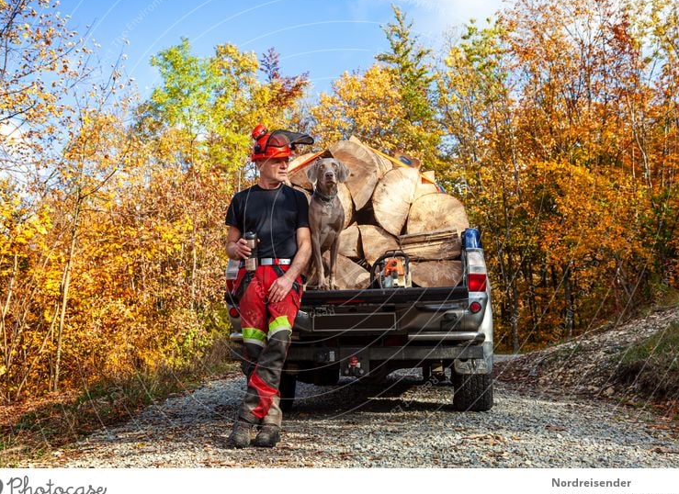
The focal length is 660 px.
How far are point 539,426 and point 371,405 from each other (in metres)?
2.04

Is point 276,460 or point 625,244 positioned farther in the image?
point 625,244

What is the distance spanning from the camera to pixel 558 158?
17.4 m

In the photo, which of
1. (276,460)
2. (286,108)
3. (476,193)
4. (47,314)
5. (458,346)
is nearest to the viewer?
(276,460)

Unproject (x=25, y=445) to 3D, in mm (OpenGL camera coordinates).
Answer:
(-2312, -1463, -4813)

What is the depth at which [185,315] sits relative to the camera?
1290cm

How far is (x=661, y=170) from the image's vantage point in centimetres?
1622

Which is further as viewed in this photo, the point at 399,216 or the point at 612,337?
the point at 612,337

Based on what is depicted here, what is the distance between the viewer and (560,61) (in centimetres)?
1820

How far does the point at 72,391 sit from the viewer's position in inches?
353

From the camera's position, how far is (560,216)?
1753 cm

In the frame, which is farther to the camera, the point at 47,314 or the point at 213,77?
the point at 213,77

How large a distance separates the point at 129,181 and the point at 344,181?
5.47 meters

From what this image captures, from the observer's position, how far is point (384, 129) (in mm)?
18581

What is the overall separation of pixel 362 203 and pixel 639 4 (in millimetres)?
14810

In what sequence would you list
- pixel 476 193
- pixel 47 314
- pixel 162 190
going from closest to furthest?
pixel 47 314 < pixel 162 190 < pixel 476 193

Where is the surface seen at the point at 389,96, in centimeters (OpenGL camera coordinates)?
(149, 453, -1990)

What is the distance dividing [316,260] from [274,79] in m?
10.1

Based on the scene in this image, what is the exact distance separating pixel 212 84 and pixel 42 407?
362 inches

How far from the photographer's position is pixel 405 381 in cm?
925

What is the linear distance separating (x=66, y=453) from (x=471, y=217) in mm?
16607

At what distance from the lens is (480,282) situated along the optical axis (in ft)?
17.9

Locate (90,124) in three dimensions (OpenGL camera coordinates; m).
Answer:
(-3.66, 1.80, -9.62)
